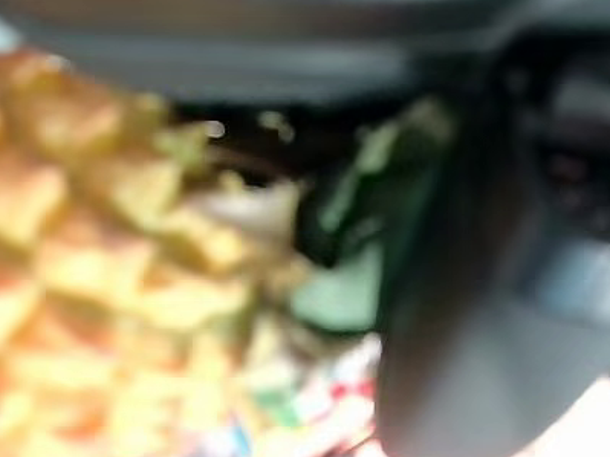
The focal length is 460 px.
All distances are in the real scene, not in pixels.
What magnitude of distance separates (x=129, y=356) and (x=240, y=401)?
2.8 cm

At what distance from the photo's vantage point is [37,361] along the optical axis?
3.63 inches

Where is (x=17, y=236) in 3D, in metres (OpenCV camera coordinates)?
(-0.051, 0.002, 0.091)

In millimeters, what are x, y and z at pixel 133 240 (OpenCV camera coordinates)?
(-32, 3, 93)

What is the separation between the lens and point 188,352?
0.330 ft

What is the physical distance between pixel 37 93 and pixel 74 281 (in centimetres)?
3.9

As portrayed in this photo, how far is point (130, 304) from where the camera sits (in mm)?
94

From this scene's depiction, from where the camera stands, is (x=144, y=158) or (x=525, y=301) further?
(x=144, y=158)

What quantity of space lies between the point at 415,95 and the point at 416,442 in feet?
0.20

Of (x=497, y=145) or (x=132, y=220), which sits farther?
(x=132, y=220)

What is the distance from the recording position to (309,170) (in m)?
0.10

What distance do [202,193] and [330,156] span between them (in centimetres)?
2.7

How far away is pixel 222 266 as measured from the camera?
0.10m

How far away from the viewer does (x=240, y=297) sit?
3.94 inches

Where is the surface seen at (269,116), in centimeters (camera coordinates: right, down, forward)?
(-0.7, -2.3, 10.3)

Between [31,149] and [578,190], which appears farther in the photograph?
[31,149]

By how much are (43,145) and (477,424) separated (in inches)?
3.75

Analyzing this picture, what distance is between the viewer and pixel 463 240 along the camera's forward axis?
0.06 m

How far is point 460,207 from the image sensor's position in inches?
2.35

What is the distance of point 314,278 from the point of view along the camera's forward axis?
10.0cm

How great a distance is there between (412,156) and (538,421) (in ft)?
0.17
